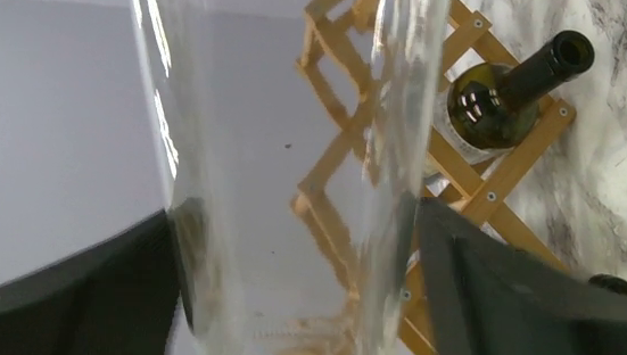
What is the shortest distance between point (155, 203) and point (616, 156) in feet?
1.796

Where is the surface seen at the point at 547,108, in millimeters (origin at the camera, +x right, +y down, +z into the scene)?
(203, -60, 417)

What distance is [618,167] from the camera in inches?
14.29

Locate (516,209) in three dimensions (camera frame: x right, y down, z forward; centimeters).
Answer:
(21.1, 3.3, 50.8)

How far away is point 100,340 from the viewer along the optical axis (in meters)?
0.089

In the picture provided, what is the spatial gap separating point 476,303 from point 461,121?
0.318 m

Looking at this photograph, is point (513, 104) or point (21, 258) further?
point (21, 258)

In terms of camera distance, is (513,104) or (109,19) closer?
(513,104)

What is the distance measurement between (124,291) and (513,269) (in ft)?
0.246

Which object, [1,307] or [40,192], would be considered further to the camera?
[40,192]

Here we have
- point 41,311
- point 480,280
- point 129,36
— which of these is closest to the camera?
point 41,311

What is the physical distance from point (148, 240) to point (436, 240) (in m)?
0.070

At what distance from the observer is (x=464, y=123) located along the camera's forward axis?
39.4cm

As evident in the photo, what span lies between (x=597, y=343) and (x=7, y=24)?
88.2 cm

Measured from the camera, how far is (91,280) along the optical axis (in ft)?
0.286

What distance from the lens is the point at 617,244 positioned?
36.3cm

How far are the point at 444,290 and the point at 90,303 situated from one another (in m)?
0.079

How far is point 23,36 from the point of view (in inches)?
29.04

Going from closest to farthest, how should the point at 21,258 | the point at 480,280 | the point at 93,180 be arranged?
1. the point at 480,280
2. the point at 21,258
3. the point at 93,180

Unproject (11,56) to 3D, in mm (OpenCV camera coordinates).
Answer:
(-444, -179, 724)

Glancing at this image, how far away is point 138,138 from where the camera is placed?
71.0cm

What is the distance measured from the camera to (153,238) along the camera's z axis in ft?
0.376

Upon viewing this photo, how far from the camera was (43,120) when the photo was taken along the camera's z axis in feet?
2.290
